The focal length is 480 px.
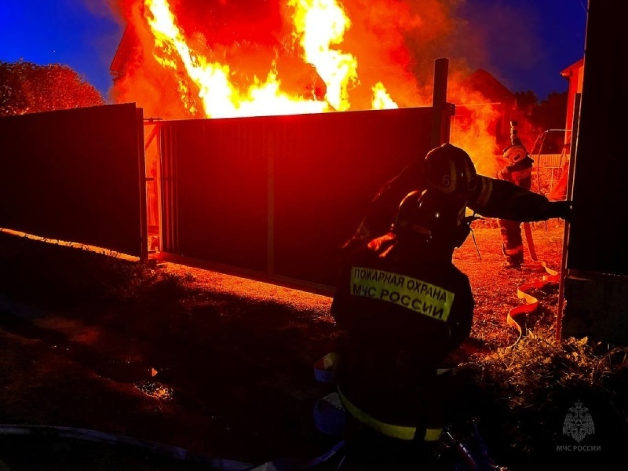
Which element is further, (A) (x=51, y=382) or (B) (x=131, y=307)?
(B) (x=131, y=307)

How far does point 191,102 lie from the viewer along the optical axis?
667 inches

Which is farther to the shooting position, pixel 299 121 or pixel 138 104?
pixel 138 104

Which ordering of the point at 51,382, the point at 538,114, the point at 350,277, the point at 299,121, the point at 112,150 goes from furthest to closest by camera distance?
the point at 538,114
the point at 112,150
the point at 299,121
the point at 51,382
the point at 350,277

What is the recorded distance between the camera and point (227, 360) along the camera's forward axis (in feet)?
15.2

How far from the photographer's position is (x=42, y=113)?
9.39 m

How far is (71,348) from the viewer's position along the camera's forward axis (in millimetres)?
5070

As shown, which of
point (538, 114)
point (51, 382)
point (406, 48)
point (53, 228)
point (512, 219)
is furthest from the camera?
point (538, 114)

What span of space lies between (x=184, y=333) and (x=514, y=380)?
11.0 ft

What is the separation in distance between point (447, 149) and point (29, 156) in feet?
33.8

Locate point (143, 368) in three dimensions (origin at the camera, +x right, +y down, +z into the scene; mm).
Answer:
(-1650, 1285, 4637)

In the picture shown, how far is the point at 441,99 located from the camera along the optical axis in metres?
4.27

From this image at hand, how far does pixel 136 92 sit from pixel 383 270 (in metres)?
22.5

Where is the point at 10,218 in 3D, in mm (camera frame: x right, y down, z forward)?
(-6970, -390, 10984)

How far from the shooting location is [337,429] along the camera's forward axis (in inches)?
109

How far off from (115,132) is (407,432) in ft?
23.1

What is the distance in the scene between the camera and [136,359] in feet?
15.8

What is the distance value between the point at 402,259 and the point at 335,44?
1073 cm

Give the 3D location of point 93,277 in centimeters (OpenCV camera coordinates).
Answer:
(-329, 62, 716)

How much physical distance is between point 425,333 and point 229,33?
13566mm

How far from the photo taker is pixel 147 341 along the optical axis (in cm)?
521

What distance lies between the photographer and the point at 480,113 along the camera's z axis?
98.9ft

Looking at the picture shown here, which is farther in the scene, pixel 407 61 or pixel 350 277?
pixel 407 61
